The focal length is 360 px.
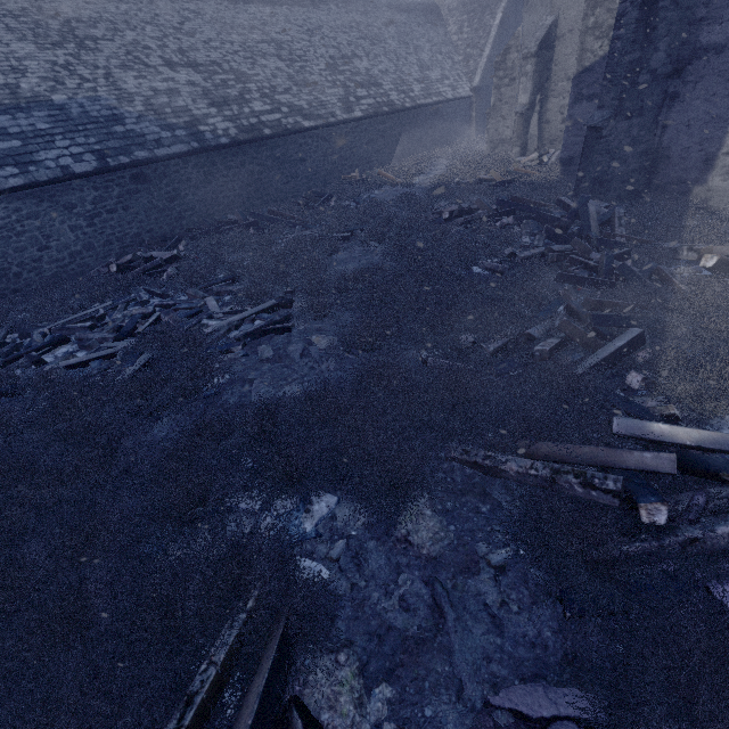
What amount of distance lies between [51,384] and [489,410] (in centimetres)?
662

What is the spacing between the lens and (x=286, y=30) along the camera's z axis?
60.4ft

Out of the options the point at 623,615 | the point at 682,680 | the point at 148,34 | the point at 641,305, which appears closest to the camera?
the point at 682,680

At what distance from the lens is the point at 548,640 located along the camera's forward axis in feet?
8.54

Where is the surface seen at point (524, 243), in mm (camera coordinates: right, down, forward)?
(3646, -2764, 8305)

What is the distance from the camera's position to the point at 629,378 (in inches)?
171

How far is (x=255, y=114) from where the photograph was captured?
14625mm

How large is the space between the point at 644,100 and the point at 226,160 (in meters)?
12.9

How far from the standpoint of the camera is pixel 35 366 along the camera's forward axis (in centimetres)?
707

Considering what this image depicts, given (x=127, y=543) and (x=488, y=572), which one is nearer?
(x=488, y=572)

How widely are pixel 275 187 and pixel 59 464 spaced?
1426cm

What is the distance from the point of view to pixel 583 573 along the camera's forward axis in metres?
2.71

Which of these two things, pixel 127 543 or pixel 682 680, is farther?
pixel 127 543

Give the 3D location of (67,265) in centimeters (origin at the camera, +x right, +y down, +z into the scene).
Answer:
(-894, -297, 1098)

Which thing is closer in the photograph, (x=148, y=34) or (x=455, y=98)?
(x=148, y=34)

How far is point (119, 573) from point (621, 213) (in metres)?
10.3

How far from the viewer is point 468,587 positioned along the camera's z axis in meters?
2.93

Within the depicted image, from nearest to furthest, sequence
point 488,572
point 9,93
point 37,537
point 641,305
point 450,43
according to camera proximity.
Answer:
point 488,572 → point 37,537 → point 641,305 → point 9,93 → point 450,43

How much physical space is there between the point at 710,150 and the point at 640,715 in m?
11.6

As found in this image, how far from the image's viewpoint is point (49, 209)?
10320 mm

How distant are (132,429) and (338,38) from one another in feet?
80.0

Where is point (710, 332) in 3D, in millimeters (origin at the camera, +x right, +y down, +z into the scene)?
(4687, -440, 4941)

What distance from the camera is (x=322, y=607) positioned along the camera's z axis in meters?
2.88
